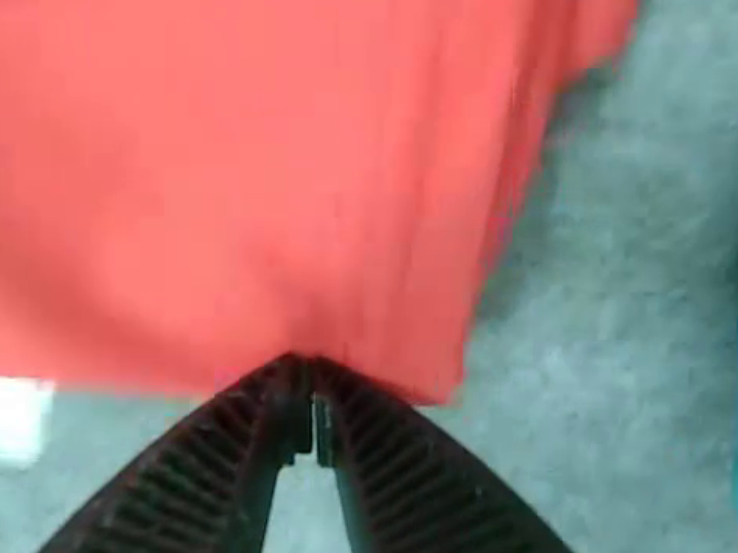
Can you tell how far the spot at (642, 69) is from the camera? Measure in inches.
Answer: Close to 4.6 in.
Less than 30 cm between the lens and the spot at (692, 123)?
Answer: Yes.
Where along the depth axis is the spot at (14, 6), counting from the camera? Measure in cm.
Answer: The spot at (14, 6) sits about 11.9 cm away.
